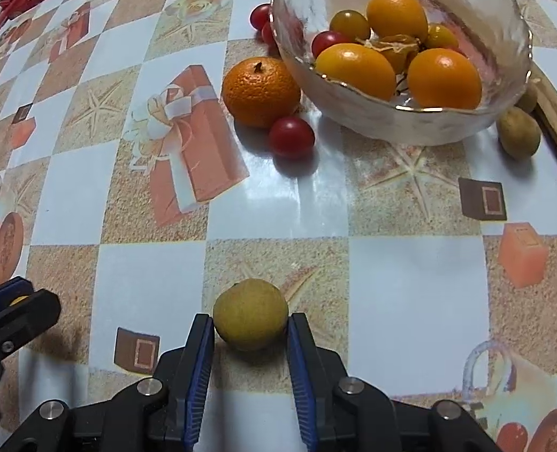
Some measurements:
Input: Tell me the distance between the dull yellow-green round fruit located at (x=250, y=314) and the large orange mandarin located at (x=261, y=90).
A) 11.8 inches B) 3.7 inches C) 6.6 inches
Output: B
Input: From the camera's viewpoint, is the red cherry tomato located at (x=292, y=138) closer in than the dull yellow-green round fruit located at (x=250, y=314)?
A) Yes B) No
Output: B
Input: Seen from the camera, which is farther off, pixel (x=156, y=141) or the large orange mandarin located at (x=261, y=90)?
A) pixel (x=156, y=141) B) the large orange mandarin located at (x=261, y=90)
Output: A
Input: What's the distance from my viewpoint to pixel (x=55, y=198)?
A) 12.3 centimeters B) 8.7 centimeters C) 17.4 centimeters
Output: C
